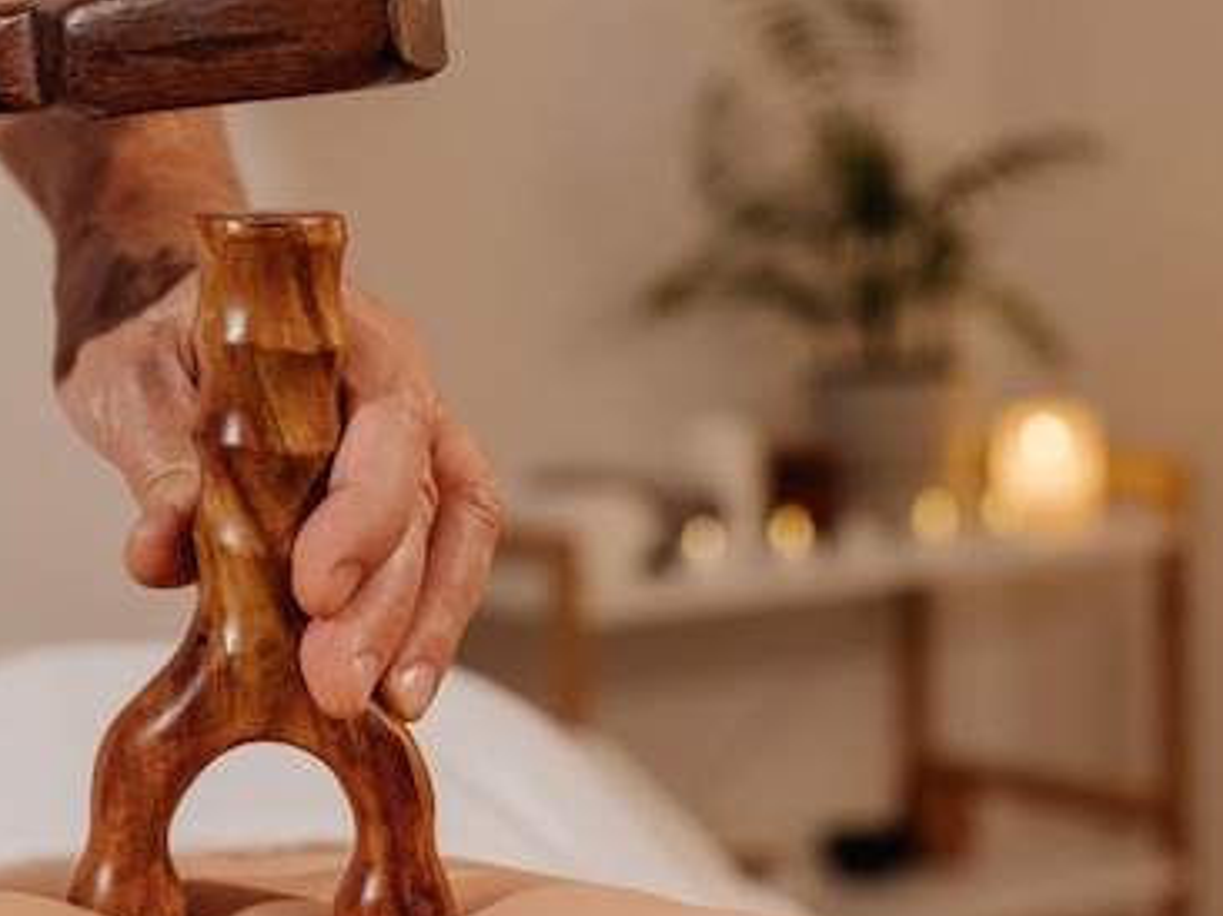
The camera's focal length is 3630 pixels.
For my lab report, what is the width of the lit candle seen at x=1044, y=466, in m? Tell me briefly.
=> It measures about 0.10 m.
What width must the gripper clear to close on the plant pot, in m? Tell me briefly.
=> 0.12 m, roughly.
